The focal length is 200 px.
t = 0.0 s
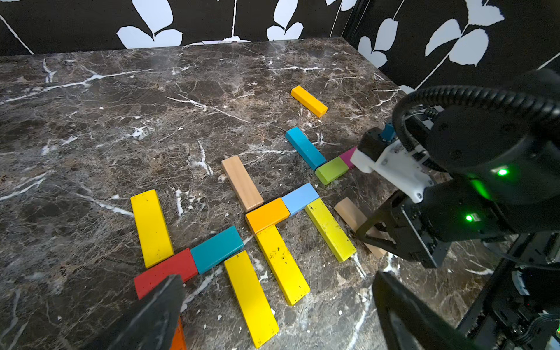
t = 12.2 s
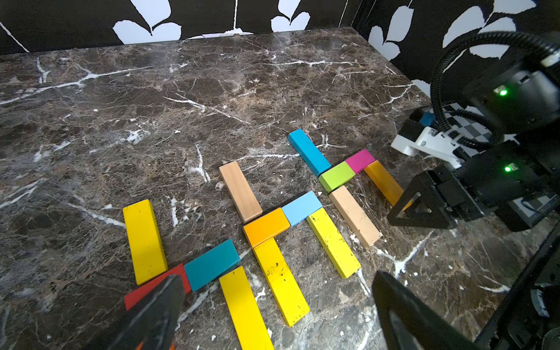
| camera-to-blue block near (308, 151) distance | 35cm |
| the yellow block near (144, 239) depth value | 23cm |
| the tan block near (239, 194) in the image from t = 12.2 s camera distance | 29cm |
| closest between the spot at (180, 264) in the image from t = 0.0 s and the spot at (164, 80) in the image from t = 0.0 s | the spot at (180, 264) in the image from t = 0.0 s |
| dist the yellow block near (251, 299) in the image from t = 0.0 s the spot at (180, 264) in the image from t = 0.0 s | 9cm |
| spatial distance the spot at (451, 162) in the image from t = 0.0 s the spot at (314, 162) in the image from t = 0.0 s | 24cm |
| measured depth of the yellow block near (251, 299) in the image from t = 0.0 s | 23cm |
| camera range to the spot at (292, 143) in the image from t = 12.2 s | 36cm |
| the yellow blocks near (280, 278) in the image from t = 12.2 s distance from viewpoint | 24cm |
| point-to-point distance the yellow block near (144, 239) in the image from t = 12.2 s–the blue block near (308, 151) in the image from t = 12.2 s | 27cm |
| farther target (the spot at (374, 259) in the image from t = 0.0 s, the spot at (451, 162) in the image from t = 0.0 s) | the spot at (374, 259) in the image from t = 0.0 s |
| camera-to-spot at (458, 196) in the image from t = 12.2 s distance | 22cm |
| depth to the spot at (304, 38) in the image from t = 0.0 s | 69cm |
